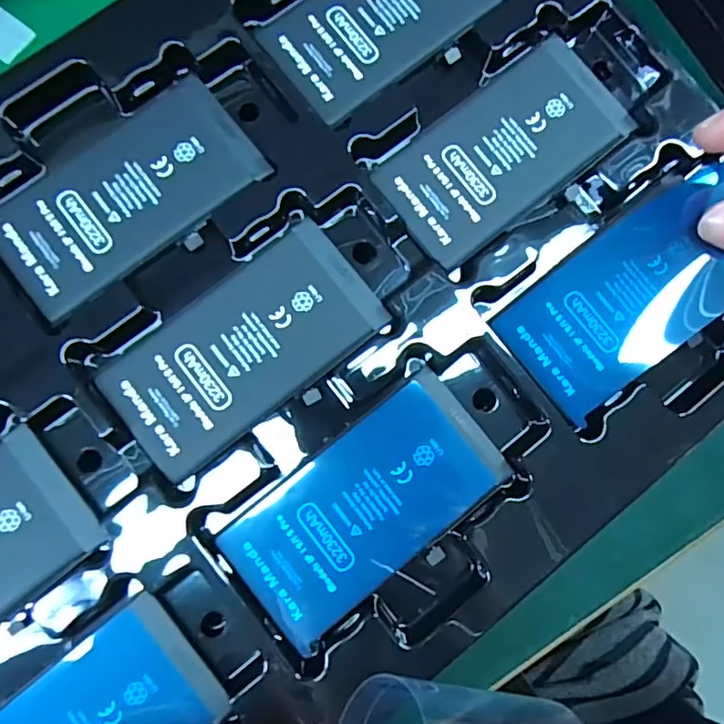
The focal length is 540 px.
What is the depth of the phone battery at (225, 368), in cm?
17.0
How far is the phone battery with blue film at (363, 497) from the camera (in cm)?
16.6
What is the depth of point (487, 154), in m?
0.179
